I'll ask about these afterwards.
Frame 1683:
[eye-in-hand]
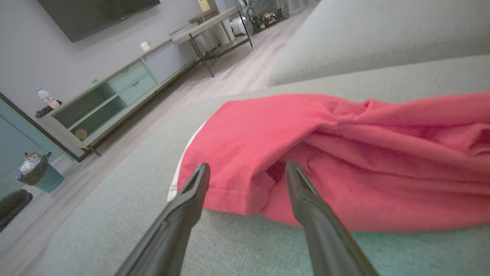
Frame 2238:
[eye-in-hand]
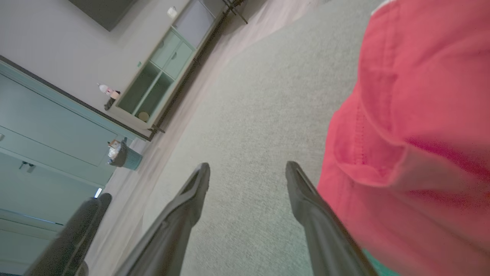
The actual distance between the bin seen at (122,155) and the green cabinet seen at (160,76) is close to 35 in.
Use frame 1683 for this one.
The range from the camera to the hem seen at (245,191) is 5 in.
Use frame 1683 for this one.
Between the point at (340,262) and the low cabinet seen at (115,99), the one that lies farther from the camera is the low cabinet seen at (115,99).
